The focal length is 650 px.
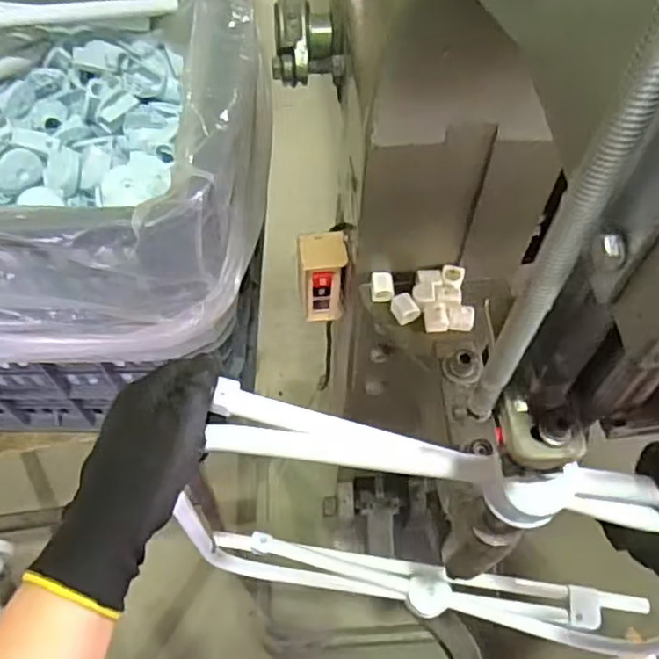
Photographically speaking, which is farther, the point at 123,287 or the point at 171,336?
the point at 171,336

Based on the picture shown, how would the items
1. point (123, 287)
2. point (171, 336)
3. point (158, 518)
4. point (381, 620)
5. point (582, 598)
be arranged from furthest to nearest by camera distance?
point (381, 620) > point (582, 598) > point (171, 336) > point (123, 287) > point (158, 518)

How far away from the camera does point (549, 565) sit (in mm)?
1359

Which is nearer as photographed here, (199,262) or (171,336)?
(199,262)

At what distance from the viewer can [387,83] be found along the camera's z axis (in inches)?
18.12

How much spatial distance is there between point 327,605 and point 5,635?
106.0cm

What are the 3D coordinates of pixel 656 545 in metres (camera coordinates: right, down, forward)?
(0.192, 0.126, 0.383)

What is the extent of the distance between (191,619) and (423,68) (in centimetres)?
118.7

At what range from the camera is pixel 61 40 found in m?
0.710

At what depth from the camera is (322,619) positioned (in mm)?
1270

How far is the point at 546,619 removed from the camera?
29.76 inches

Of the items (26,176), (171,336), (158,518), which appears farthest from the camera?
(26,176)

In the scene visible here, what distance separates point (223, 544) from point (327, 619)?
62.8 centimetres

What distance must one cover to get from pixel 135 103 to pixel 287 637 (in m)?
1.030

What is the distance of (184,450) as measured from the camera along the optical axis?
0.364 metres

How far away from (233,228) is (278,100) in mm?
962

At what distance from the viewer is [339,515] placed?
1.241 meters

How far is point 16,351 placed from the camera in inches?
23.85

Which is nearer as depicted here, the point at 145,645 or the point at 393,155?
the point at 393,155

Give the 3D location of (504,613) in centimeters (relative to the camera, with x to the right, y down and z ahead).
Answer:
(19.8, 32.2, 74.0)

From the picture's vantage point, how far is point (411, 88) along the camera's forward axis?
457 millimetres

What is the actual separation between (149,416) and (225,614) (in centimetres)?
108.3

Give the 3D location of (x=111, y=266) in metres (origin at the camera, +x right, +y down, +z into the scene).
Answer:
(-0.166, -0.048, 0.496)
